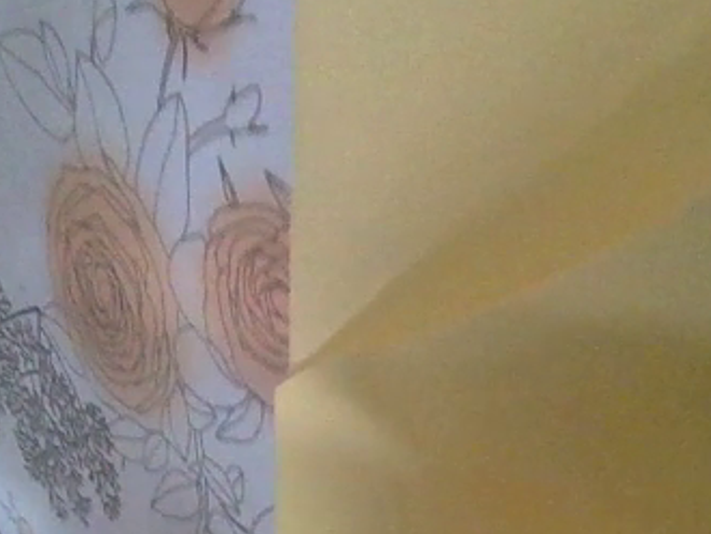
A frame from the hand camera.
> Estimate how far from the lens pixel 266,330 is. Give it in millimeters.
It's roughly 102 mm from the lens.
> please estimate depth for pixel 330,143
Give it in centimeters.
Depth: 8.7 cm.
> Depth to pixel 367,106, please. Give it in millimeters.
It's about 82 mm away.
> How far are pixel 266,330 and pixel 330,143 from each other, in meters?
Best guess: 0.027 m.
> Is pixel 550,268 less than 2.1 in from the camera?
No
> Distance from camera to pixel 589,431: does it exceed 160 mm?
No
